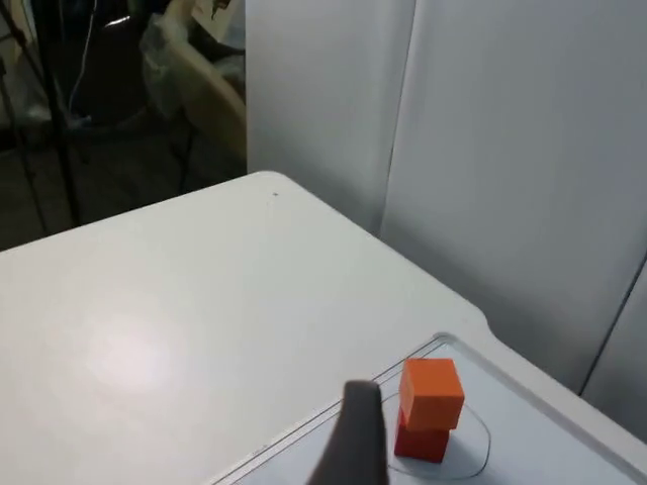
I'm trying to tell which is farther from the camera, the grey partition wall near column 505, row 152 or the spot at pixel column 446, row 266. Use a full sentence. Of the grey partition wall near column 505, row 152 and the spot at pixel column 446, row 266, the one sitting further away is the spot at pixel column 446, row 266.
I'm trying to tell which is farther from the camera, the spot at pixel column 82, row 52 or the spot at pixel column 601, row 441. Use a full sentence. Of the spot at pixel column 82, row 52 and the spot at pixel column 601, row 441, the one sitting further away is the spot at pixel column 82, row 52.
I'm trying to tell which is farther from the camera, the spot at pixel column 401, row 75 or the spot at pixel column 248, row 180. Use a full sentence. Of the spot at pixel column 401, row 75 and the spot at pixel column 248, row 180, the one sitting further away is the spot at pixel column 248, row 180.
